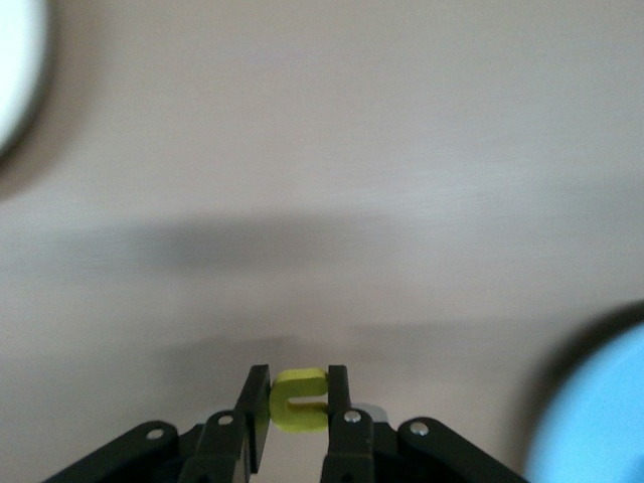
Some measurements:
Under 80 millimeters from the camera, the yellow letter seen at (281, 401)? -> no
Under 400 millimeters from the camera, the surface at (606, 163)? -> yes
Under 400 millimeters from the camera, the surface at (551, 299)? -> yes
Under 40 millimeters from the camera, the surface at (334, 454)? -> no
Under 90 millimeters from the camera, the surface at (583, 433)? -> no
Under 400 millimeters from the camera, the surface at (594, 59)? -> yes
